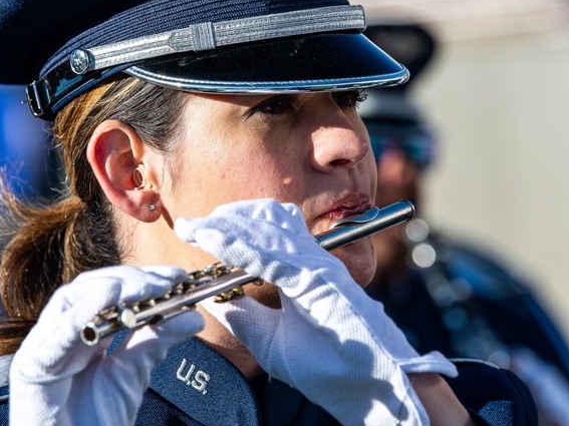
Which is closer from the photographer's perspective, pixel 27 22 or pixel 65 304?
pixel 65 304

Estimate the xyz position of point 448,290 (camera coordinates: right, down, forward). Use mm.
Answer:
(608, 287, 9456)

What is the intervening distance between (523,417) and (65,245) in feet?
3.06

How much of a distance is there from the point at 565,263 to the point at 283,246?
18886mm

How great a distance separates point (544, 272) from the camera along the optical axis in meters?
22.0

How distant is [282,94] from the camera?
3864 mm

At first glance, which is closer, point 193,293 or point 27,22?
point 193,293

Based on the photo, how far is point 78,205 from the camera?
4574 millimetres

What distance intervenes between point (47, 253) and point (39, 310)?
6.1 inches

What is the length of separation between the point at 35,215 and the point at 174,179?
0.80 meters

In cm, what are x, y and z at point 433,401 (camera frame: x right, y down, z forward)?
(20, 26, 344)

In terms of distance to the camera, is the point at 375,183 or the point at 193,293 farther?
the point at 375,183

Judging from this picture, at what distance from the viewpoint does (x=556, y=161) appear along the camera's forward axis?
72.8 feet

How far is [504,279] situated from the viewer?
10.8m

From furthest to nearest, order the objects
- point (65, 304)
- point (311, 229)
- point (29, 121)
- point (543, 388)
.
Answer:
1. point (29, 121)
2. point (543, 388)
3. point (311, 229)
4. point (65, 304)

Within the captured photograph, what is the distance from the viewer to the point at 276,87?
376cm

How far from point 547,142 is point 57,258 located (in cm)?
1783

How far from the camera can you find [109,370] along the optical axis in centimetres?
334

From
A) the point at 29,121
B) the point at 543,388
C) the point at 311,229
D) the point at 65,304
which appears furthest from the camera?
the point at 29,121

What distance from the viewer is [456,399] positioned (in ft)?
11.5

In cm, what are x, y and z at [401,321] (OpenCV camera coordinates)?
(41, 38, 885)

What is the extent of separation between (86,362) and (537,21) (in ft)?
72.7

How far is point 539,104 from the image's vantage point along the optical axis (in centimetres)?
2234
